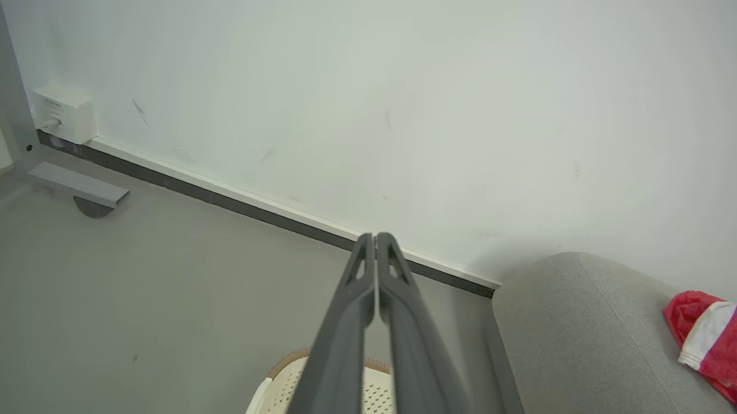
- What's the distance from my viewpoint to the point at (x=125, y=52)? (in cm)
- Its depth is about 49.7 centimetres.
- If I'm looking through this camera, how far away is the point at (x=380, y=75)? (in cm)
- Looks like 50.6 centimetres.
- How far off is the point at (x=76, y=68) from whoever took this picture? (in cm)
- Around 51.4 centimetres.
- Judging from the image, how far is the point at (x=76, y=68) from the point at (x=96, y=78)? (in cm)
- Roughly 4.1 centimetres.
- I want to know how far the point at (x=441, y=48) is from the camera. (in cm)
- It's roughly 47.4 centimetres from the lens.
- the depth at the point at (x=582, y=201)? (in cm)
- Maybe 64.7 centimetres.
- What distance separates the point at (x=96, y=78) from the camera? (in cm)
- It's roughly 52.6 centimetres from the lens.
- From this vantage point, how far off is the point at (x=201, y=289)? (in cm)
- Depth: 54.2 centimetres.
